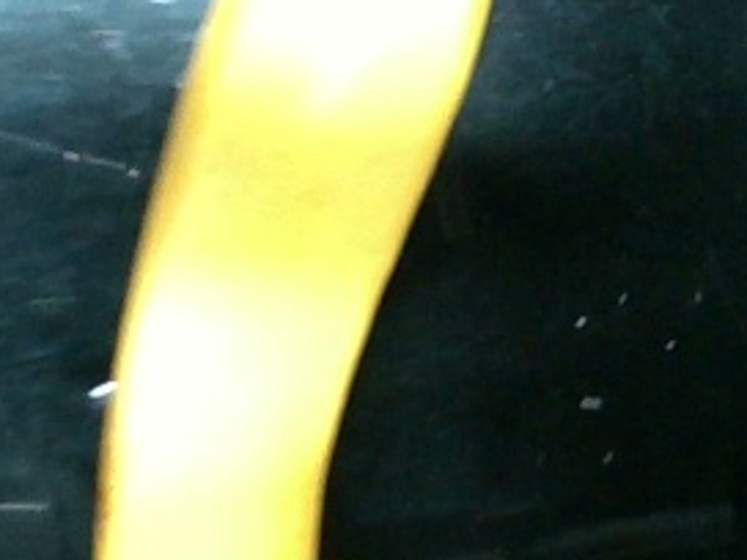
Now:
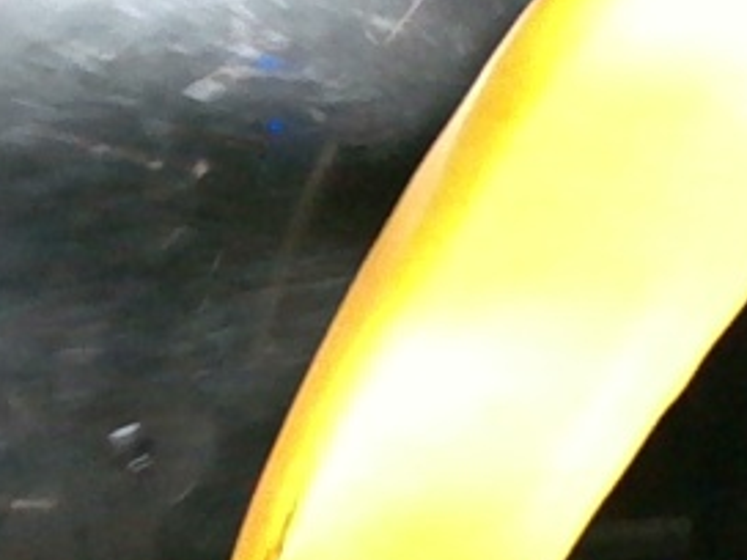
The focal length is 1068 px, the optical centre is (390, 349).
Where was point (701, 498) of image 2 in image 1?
out of view
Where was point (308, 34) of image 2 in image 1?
out of view
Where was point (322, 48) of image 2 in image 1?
out of view
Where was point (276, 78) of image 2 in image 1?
out of view
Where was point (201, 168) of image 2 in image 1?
hidden
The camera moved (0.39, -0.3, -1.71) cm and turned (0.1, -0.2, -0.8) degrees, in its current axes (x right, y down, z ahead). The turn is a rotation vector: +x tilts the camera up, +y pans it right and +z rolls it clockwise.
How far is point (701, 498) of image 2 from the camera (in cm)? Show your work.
Same point in image 1: out of view, so can't triangulate
Estimated depth ≈ 21.6 cm
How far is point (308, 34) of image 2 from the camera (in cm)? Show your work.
Same point in image 1: out of view, so can't triangulate
Estimated depth ≈ 18.1 cm
